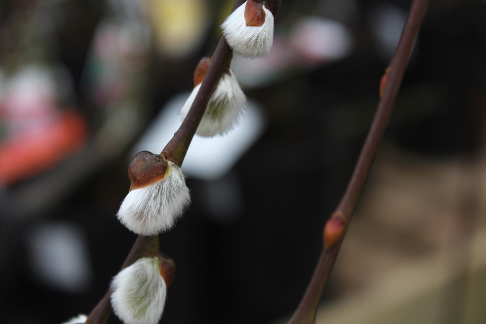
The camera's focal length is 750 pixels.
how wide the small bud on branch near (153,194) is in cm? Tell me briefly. Around 1.0 cm, I'd say.
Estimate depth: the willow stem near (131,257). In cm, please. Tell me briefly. 13.8 cm or so.
